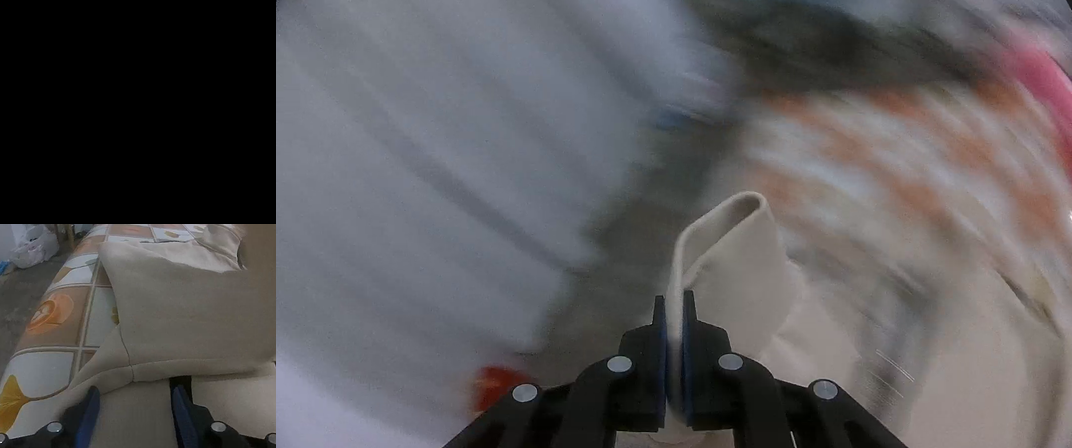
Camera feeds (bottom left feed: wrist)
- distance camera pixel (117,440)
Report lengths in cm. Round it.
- I'd estimate 10 cm.
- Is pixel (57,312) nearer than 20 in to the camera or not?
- yes
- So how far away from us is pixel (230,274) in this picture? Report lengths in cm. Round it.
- Somewhere near 21 cm.
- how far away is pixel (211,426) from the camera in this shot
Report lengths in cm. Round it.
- Estimated at 7 cm.
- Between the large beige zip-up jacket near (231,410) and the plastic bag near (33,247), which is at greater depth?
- The plastic bag is further away.
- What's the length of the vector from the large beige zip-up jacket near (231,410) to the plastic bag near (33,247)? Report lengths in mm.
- Somewhere around 1606 mm.
